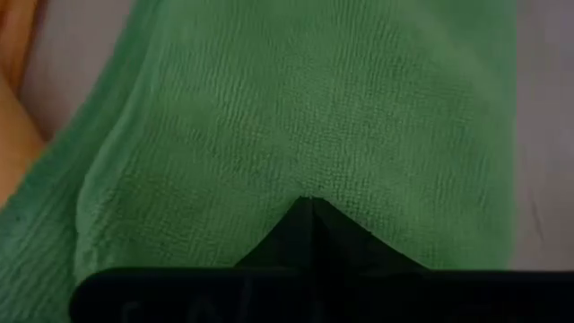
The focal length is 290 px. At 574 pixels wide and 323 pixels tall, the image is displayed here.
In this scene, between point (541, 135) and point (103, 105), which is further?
point (541, 135)

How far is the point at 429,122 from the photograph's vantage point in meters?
0.121

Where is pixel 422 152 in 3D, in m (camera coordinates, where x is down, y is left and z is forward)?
(-0.005, -0.054, 0.118)

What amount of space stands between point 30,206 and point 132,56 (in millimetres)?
59

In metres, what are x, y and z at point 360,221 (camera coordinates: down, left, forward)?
(0.021, -0.026, 0.107)

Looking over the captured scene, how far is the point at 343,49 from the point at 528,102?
0.094m

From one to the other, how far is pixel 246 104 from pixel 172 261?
6.0 centimetres

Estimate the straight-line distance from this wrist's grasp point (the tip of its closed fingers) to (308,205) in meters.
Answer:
0.014

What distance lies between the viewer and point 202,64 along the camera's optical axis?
10.8 cm

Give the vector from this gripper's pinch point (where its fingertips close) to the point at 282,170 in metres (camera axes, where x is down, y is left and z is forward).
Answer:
(-0.017, 0.013, -0.002)

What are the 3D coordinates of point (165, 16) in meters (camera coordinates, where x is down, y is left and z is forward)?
(-0.056, 0.047, 0.108)

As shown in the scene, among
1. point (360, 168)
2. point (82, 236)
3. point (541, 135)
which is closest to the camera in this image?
point (82, 236)

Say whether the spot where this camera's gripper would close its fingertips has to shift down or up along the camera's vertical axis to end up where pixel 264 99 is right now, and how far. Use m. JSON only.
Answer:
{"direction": "up", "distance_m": 0.044}

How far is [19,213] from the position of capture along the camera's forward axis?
0.282 ft

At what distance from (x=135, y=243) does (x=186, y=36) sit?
0.076 metres

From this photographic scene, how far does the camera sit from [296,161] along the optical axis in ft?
0.356

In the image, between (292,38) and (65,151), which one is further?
(292,38)

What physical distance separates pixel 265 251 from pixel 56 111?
0.326 ft

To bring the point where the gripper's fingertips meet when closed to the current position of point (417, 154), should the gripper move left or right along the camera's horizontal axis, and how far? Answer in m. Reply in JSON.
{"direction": "right", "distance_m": 0.042}

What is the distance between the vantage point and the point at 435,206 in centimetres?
11.5

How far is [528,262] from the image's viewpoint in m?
0.122

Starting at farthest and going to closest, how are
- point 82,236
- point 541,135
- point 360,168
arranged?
point 541,135 > point 360,168 > point 82,236

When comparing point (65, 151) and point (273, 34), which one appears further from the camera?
point (273, 34)

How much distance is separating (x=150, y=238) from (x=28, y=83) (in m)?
0.076

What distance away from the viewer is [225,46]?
11.1 centimetres

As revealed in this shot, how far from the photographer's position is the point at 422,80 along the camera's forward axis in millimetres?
123

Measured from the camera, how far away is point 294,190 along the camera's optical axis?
0.106 m
